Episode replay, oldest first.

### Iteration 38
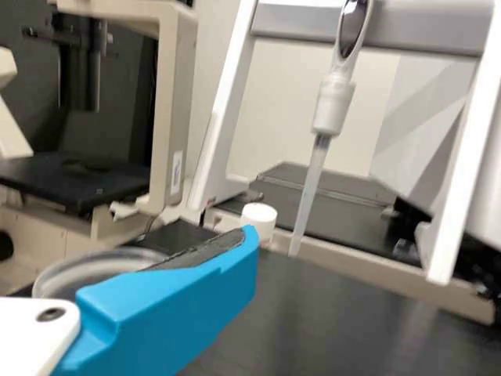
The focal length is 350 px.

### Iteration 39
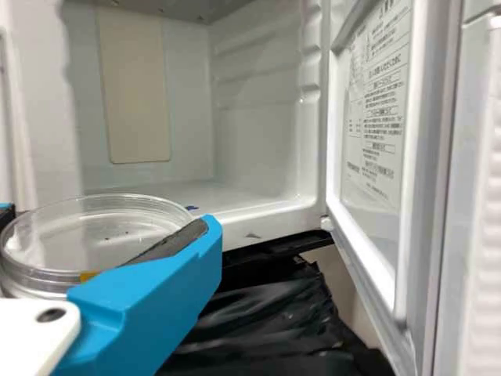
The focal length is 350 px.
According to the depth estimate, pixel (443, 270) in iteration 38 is 0.348 m from the camera.
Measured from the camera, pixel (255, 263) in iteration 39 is 0.414 m away.

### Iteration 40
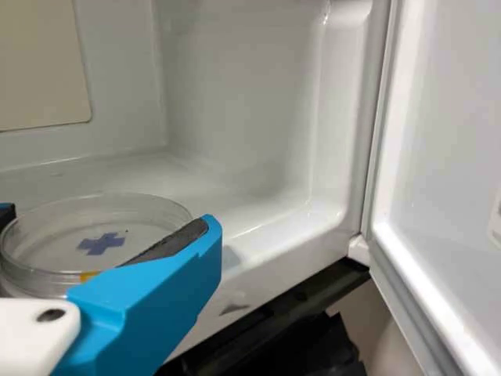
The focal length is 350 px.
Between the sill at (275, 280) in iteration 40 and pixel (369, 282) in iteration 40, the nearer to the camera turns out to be the sill at (275, 280) in iteration 40.
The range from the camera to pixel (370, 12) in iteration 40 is 0.221 m.
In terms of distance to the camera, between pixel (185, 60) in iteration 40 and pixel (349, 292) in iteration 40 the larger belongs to pixel (185, 60) in iteration 40.
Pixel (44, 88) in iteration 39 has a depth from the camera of 0.259 m.
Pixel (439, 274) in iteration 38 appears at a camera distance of 0.349 m.
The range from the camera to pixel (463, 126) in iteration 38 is 0.353 m.
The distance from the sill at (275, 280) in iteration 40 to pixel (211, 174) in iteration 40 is 0.161 m.
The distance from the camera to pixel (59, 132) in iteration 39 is 0.269 m.
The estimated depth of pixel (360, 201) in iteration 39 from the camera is 0.322 m.
